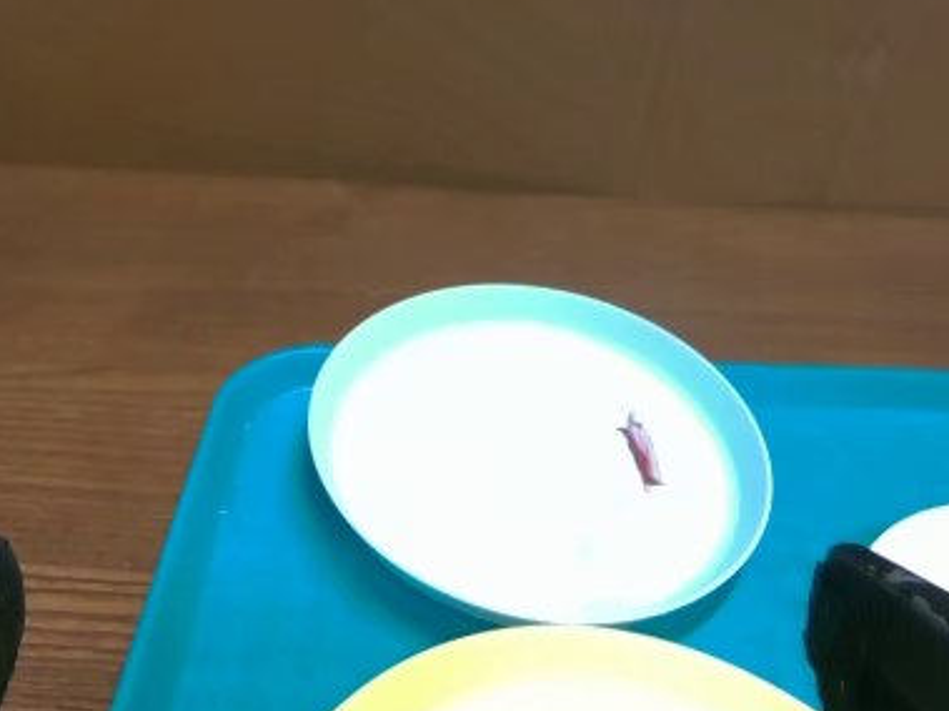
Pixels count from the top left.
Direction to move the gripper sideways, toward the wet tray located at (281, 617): left.
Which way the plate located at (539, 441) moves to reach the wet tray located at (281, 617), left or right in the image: left.
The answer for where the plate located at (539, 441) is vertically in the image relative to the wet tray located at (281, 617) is up.
